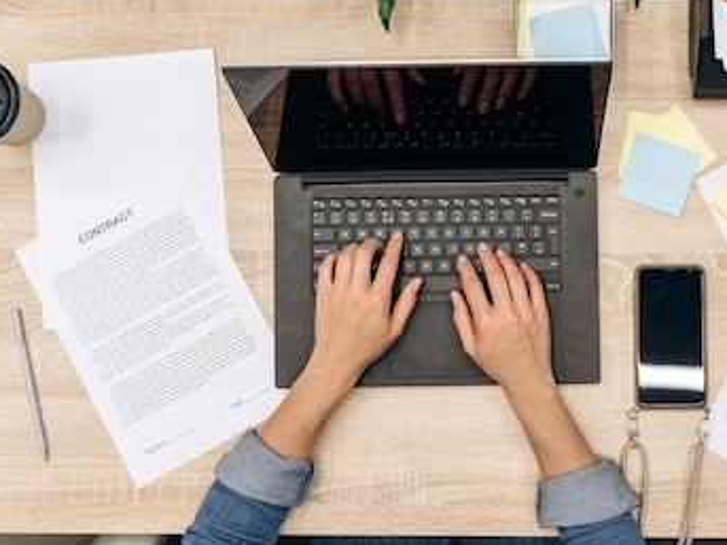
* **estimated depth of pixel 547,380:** 1.39 metres
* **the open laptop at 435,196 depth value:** 1.40 metres
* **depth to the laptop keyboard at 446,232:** 1.41 metres
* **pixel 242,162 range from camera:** 1.43 metres
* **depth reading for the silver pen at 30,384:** 1.42 metres
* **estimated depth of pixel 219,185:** 1.43 metres
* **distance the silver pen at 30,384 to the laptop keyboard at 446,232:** 0.49 metres
